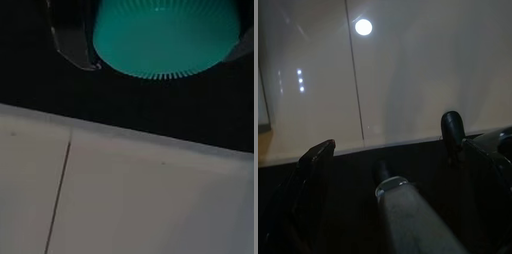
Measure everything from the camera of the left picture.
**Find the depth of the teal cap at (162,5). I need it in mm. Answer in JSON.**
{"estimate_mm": 78}

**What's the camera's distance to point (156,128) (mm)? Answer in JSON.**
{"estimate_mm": 589}

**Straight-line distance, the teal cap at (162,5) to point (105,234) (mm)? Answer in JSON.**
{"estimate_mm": 510}

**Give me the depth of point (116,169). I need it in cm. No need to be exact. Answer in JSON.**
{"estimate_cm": 58}

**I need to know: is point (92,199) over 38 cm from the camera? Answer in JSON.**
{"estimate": true}

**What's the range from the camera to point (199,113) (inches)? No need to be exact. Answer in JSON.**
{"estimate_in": 23}

